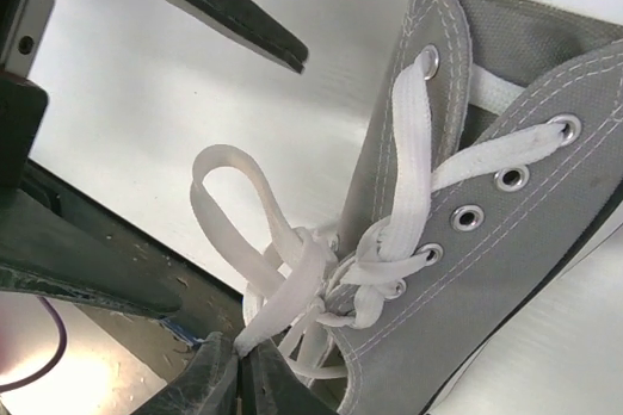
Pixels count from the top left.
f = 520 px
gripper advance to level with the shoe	3.6 centimetres
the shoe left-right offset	right by 8.0 centimetres
